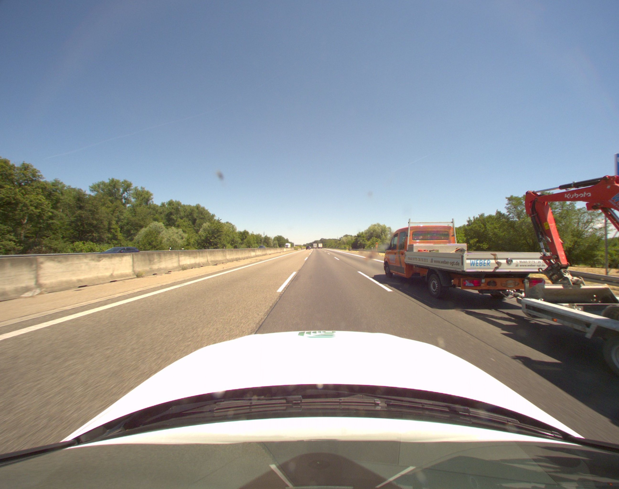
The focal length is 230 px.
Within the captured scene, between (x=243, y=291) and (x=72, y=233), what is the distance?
85.5 meters

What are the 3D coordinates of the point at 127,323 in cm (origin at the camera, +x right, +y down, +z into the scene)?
(-368, 158, 458)

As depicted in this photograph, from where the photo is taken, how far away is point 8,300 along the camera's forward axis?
635 cm

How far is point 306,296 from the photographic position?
687 cm

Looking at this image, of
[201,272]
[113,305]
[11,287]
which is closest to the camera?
[113,305]

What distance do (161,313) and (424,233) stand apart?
7751 millimetres

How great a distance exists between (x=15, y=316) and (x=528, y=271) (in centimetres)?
1049

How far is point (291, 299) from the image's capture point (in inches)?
255

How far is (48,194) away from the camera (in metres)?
54.6

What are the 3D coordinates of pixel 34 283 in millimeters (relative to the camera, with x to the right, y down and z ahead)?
(-8572, 1216, 7119)

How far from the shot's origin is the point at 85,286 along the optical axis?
843cm

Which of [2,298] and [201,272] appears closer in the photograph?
[2,298]

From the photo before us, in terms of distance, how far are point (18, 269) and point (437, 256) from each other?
12.0 m

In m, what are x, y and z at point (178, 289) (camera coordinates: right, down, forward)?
(-4.77, 1.60, 8.17)

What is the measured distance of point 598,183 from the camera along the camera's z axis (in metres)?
3.63

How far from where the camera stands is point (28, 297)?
263 inches

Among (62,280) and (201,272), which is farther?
(201,272)

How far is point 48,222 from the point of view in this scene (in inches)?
2134

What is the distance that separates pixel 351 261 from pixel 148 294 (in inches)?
656

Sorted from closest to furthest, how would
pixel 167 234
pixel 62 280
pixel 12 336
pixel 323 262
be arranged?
pixel 12 336
pixel 62 280
pixel 323 262
pixel 167 234

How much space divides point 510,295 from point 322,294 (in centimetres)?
447

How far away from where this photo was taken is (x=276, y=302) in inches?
246

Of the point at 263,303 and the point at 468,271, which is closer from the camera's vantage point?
the point at 468,271
